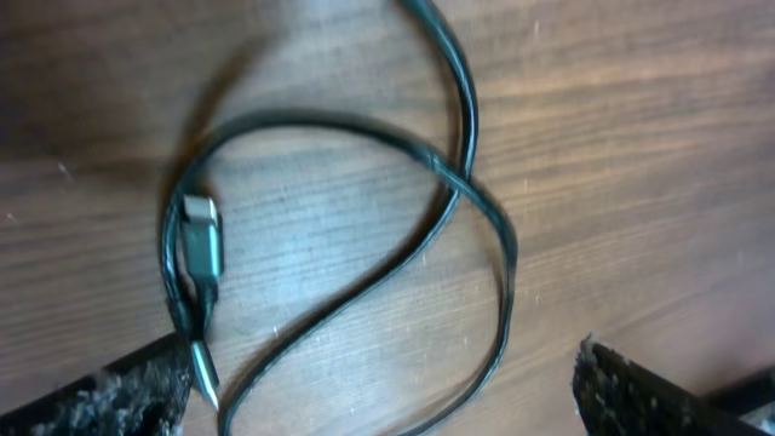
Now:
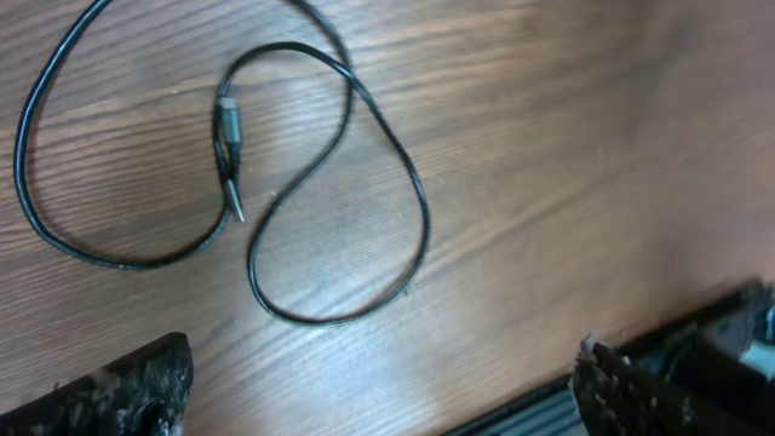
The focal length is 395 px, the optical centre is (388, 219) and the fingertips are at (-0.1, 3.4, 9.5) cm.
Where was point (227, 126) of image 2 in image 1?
[195, 252]
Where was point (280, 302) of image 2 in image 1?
out of view
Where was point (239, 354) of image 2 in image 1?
out of view
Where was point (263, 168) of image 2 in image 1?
[261, 296]
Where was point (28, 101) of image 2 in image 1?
out of view
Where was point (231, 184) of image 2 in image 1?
[199, 348]
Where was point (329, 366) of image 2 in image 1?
out of view
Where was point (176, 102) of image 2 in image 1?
[62, 189]
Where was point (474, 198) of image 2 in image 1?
[568, 312]
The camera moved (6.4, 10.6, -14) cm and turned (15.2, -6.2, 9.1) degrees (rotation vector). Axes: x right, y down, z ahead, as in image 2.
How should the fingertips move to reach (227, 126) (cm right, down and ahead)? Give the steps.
Match in image 1: (195, 252)
Lens distortion: small
With the camera's turn undone = (195, 252) rotated by (-15.2, 6.2, -9.1) degrees = (250, 386)
Shift in y = 386 - 126 = 260 px
Pixels from centre = 386 - 219 = 167 px
Depth = (focal length · move down - pixels from centre · move ahead) / shift = (395 · 10.6 - 167 · (-14)) / 260 = (4187 - (-2338)) / 260 = 6525 / 260 = 25.1 cm
Right of the camera ≈ -10.4 cm
Down from the camera ≈ -5.9 cm
Offset = (right, down, depth) - fingertips = (-10.4, -5.9, 25.1) - (-0.1, 3.4, 9.5) = (-10.3, -9.3, 15.6) cm
Between the fingers? no
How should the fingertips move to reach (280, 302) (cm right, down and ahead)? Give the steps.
Match in image 1: out of view, so can't triangulate
Depth by eye ≈ 30.3 cm
Right of the camera = (x - centre x) · depth / focal length = (280 - 388) · 30.3 / 395 = -8.3 cm
Down from the camera = (y - centre y) · depth / focal length = (302 - 219) · 30.3 / 395 = 6.4 cm
Offset = (right, down, depth) - fingertips = (-8.3, 6.4, 30.3) - (-0.1, 3.4, 9.5) = (-8.2, 3.0, 20.8) cm
Between the fingers? no
